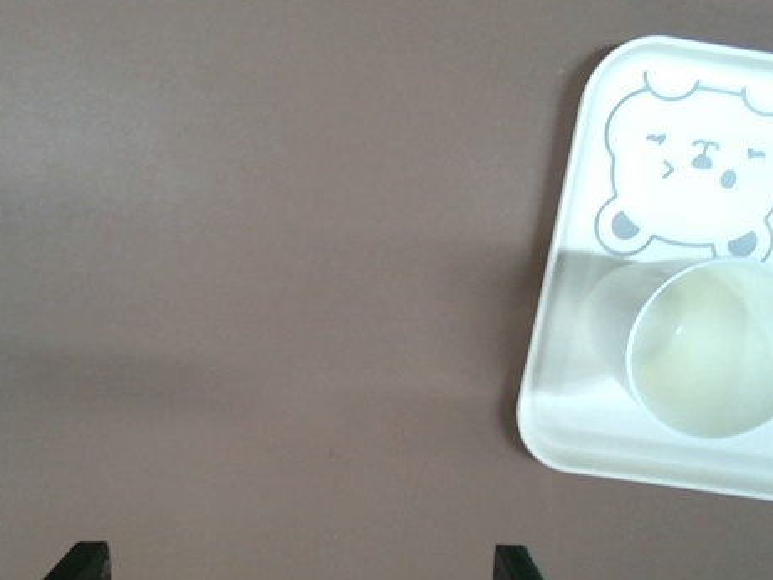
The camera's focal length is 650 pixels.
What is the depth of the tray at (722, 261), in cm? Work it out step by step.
Actual size ≈ 22.3 cm
Edge pixels: (691, 488), (752, 51)
Size in pixels = √((752 - 691)² + (488 - 51)²) = 441 px
Depth = focal length × actual size / size in pixels = 650 × 22.3 / 441 = 32.9 cm
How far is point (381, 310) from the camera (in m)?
0.34
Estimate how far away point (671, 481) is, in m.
0.35
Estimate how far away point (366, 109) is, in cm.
32.3
